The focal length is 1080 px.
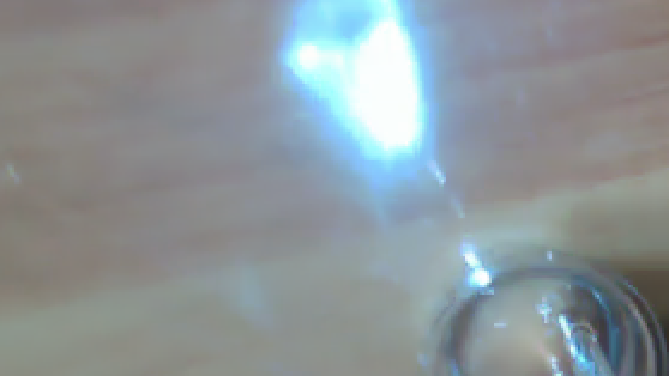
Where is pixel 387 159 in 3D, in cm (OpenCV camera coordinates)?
(1.9, -1.1, 40.0)

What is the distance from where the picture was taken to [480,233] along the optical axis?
0.396m

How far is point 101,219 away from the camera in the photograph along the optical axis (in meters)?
0.413

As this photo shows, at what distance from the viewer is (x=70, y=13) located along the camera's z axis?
0.414 m

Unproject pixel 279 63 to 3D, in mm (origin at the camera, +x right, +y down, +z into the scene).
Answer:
(-20, -45, 404)

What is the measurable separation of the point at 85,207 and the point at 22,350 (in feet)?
0.193

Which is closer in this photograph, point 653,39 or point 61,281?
point 653,39

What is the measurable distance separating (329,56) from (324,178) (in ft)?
0.145

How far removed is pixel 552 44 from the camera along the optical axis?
0.392 meters

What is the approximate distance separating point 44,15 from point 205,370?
14.1cm

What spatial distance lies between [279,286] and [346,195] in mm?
42

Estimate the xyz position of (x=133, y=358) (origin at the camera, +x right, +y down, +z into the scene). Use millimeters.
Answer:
(-74, 64, 413)

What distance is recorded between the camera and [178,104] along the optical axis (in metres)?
0.409

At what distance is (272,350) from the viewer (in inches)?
15.99

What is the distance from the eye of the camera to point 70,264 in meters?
0.415

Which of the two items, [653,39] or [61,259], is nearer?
[653,39]

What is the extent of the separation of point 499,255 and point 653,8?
10.5 centimetres

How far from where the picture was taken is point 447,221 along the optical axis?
397 mm

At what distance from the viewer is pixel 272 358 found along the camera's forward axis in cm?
40.6
